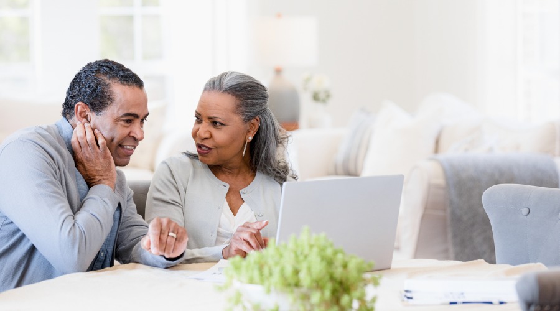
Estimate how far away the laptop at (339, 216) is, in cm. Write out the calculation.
Endpoints: (277, 222), (397, 222)
Real size: about 22.5 cm
Size in the image = 397 - 277 = 120 px
Focal length: about 1440 px
Distance = focal length * real size / size in the image = 1440 * 22.5 / 120 = 270.0 cm
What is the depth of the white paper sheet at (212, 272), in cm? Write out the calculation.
Endpoints: (191, 277), (225, 277)
Real size: about 6.5 cm
Size in the image = 225 - 191 = 34 px
Distance = focal length * real size / size in the image = 1440 * 6.5 / 34 = 275.3 cm
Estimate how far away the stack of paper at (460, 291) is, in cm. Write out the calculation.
Endpoints: (403, 291), (516, 291)
Real size: about 20.2 cm
Size in the image = 516 - 403 = 113 px
Distance = focal length * real size / size in the image = 1440 * 20.2 / 113 = 257.4 cm
